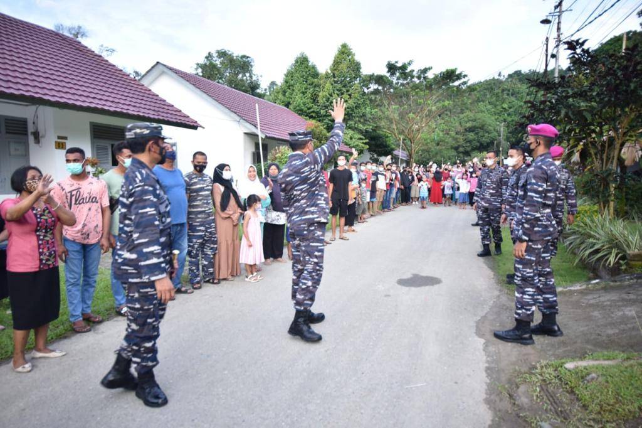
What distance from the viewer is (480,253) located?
346 inches

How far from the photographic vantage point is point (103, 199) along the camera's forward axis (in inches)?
188

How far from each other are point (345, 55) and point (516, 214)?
24571 millimetres

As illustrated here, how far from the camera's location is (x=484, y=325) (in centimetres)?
486

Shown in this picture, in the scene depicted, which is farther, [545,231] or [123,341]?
[545,231]

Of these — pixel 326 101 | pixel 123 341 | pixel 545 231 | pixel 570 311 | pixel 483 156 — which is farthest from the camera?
pixel 483 156

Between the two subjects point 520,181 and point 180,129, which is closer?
point 520,181

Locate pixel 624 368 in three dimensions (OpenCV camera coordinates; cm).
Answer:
(248, 126, 339)

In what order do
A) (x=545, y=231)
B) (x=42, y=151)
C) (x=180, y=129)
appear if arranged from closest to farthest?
(x=545, y=231)
(x=42, y=151)
(x=180, y=129)

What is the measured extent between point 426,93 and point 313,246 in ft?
110

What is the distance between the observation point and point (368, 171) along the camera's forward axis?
1509cm

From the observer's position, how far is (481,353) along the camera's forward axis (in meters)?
4.12

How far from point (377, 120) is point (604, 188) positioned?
27.9 m

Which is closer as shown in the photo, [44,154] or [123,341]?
[123,341]

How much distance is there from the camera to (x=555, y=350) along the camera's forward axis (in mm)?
4105

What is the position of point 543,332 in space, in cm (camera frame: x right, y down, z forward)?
(240, 128, 446)

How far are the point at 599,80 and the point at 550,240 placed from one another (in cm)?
407

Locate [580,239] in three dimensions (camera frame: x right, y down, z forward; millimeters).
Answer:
(4637, 454, 7426)

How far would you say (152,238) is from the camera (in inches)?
118

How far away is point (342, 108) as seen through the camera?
4430mm

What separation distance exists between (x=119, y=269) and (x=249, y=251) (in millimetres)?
3669

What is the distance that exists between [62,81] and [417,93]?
2964cm

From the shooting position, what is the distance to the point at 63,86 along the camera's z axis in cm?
983
